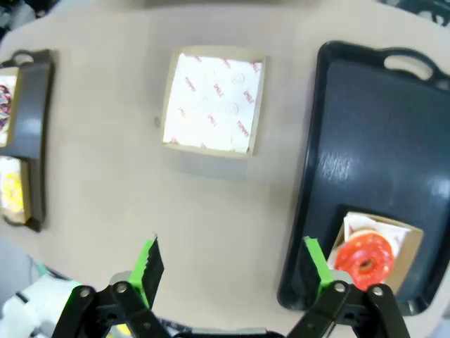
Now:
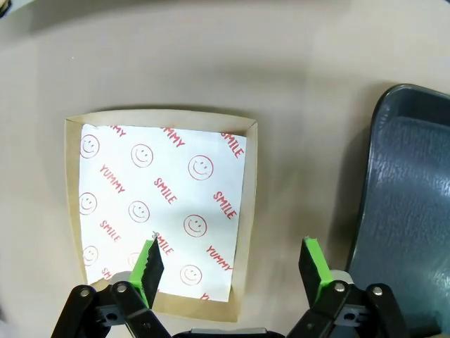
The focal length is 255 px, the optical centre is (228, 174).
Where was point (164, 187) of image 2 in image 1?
[218, 88]
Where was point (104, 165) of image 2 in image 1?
[186, 77]
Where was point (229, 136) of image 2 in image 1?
[253, 64]
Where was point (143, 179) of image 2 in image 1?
[207, 84]
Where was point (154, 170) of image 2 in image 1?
[214, 79]
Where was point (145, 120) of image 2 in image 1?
[213, 55]
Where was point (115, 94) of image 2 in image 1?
[197, 44]
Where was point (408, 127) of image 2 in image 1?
[346, 65]
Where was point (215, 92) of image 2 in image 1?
[247, 46]
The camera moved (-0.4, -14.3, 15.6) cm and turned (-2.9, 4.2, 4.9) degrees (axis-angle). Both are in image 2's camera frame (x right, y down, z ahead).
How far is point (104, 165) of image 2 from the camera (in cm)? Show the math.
In image 1: (186, 77)
Lens distortion: too large to triangulate
Estimated depth ≈ 17.5 cm
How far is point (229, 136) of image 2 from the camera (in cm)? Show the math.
In image 1: (253, 64)
Lens distortion: too large to triangulate
Estimated depth ≈ 16.1 cm
